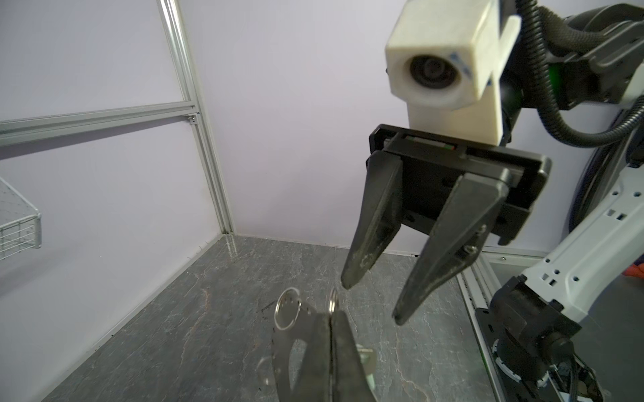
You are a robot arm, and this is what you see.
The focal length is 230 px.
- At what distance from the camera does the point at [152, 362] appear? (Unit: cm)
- ~41.2 cm.
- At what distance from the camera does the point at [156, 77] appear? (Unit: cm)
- ~55.9 cm.
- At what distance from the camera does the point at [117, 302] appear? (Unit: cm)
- ~50.7 cm.
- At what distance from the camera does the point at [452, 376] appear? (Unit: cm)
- ~36.6 cm.
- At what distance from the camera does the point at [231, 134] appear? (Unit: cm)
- ~68.4 cm.
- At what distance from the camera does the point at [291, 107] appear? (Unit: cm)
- ~60.9 cm.
